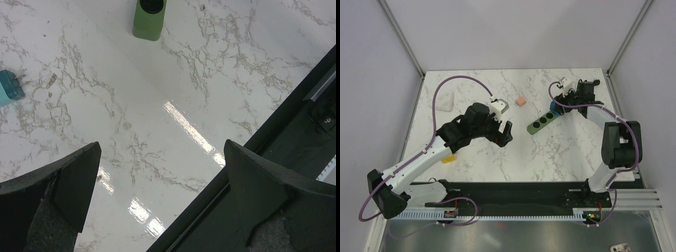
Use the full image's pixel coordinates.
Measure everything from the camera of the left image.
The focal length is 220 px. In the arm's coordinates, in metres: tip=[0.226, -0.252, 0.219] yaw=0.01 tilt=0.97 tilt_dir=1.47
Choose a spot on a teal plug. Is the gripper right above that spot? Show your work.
Teal plug: at (1, 89)
Spot straight below the gripper: (143, 142)
Gap right in the image ~ -0.197 m
Gap up in the image ~ 0.075 m
Image right, in the arm's axes = (cos(yaw), sin(yaw)) = (cos(0.01), sin(0.01)) = (1.000, 0.010)
Image up, in the arm's axes = (-sin(yaw), cos(yaw)) = (-0.010, 1.000)
Move = gap right * image right + gap up * image up = -0.197 * (1.000, 0.010) + 0.075 * (-0.010, 1.000) = (-0.198, 0.073) m
Target = tip + move = (0.226, -0.252) + (-0.198, 0.073) = (0.028, -0.179) m
Length of the move = sqrt((-0.198)**2 + 0.073**2) = 0.211 m
Lined up (within 0.02 m)? 0.211 >= 0.02, so no
